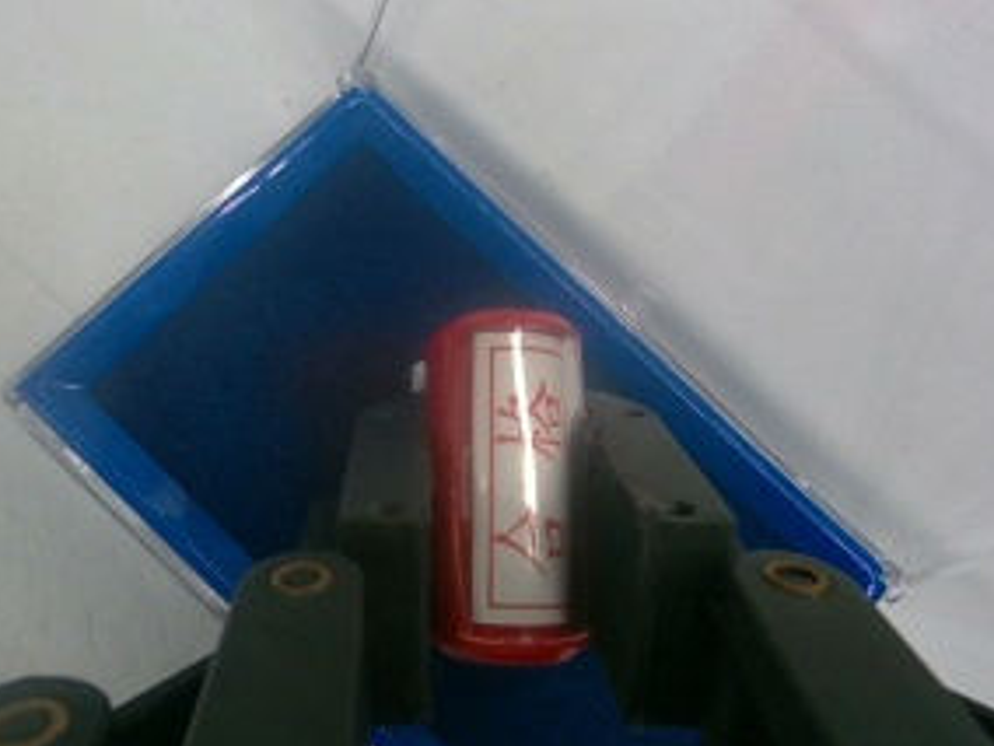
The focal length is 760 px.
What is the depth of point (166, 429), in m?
0.13
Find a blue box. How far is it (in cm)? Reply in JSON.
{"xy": [201, 390], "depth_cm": 13.0}
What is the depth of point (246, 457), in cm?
12.9
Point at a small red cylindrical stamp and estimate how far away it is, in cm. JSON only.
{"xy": [502, 358], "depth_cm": 9.7}
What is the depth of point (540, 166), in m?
0.16
